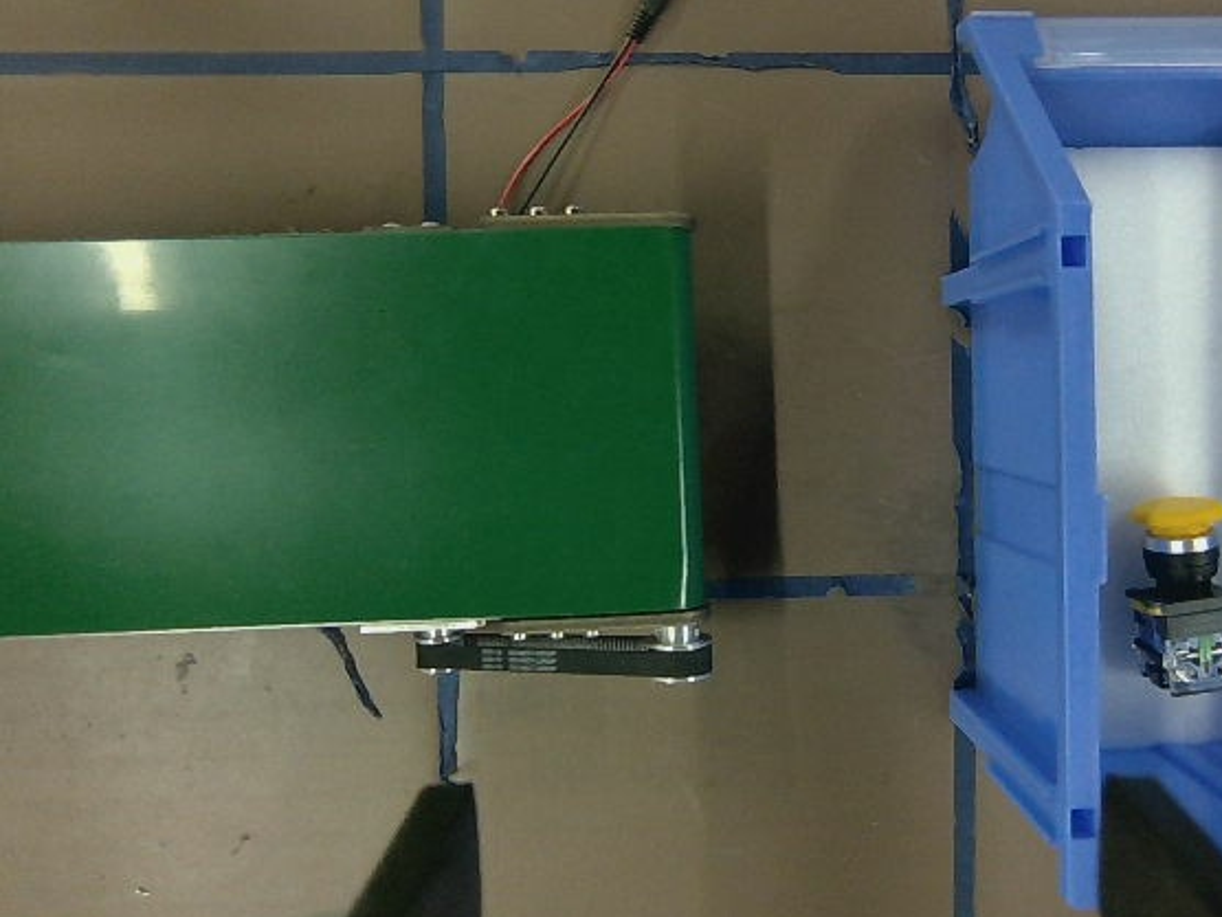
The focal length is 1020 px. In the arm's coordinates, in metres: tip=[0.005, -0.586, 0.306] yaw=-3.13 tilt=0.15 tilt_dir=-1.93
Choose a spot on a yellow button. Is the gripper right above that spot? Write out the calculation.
Yellow button: pixel (1170, 517)
Going straight down, the gripper lands at: (709, 600)
Error right in the image ≈ 0.190 m
Error up in the image ≈ 0.027 m
Image right, in the arm's axes = (cos(yaw), sin(yaw)) = (cos(-3.13), sin(-3.13)) = (-1.000, -0.012)
Image up, in the arm's axes = (-sin(yaw), cos(yaw)) = (0.012, -1.000)
Move = error right * image right + error up * image up = 0.190 * (-1.000, -0.012) + 0.027 * (0.012, -1.000) = (-0.190, -0.029) m
Target = tip + move = (0.005, -0.586) + (-0.190, -0.029) = (-0.185, -0.615) m
Distance to move = sqrt((-0.190)^2 + (-0.029)^2) = 0.192 m
Lined up (within 0.02 m)? 0.192 >= 0.02, so no
